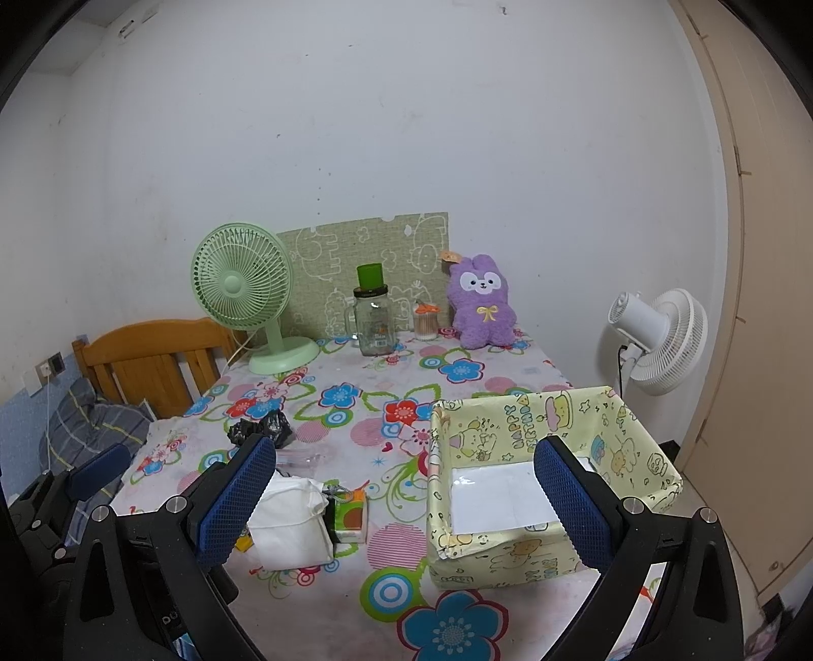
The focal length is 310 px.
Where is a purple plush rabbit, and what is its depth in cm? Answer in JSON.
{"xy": [478, 290], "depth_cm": 64.2}
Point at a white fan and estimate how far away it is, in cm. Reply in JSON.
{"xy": [667, 331], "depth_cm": 56.6}
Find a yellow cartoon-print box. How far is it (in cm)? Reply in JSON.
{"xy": [487, 430], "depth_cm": 30.1}
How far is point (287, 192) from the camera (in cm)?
65.6
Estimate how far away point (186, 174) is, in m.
0.611
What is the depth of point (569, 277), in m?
0.733
